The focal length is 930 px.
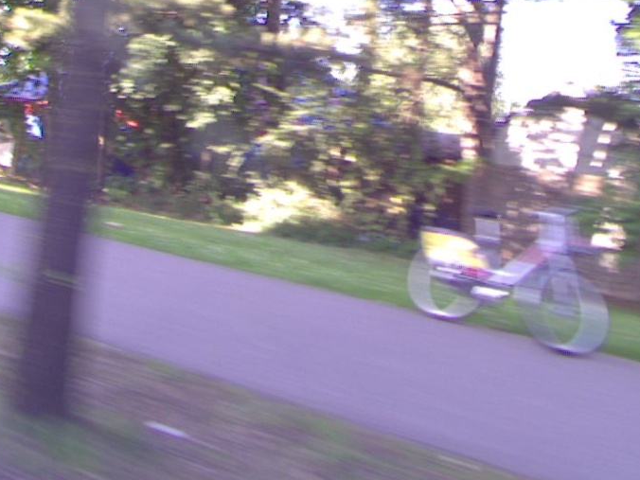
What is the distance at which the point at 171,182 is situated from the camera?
63.4ft

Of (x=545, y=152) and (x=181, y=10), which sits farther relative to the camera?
(x=545, y=152)

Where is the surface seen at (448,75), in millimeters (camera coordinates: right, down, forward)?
(2390, -2969, 17229)

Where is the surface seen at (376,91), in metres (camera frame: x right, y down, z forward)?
(0.94, -2.41, 15.53)

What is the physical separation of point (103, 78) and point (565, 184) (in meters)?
12.4

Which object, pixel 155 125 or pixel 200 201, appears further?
pixel 155 125

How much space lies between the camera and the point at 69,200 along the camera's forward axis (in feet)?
12.2

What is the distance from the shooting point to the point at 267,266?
923cm

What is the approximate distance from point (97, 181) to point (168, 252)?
571 cm

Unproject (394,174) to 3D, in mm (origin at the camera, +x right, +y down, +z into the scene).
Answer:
(1429, -1230, 17875)

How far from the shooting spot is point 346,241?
16.4 metres

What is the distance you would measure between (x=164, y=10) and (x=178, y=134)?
5.46 m

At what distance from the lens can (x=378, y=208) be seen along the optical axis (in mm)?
17879

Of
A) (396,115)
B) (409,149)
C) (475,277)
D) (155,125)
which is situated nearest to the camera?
(475,277)

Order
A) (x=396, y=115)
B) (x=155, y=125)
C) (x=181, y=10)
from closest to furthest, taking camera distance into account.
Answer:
(x=181, y=10)
(x=396, y=115)
(x=155, y=125)

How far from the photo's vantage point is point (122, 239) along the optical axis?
9.88m

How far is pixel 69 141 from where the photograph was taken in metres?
3.70

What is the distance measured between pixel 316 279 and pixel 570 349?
2.55 meters

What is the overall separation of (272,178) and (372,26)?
354 centimetres

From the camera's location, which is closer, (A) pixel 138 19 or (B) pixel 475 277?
(B) pixel 475 277

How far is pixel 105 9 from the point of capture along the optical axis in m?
3.68

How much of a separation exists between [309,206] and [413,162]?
7.33ft

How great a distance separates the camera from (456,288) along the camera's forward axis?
7.67 meters
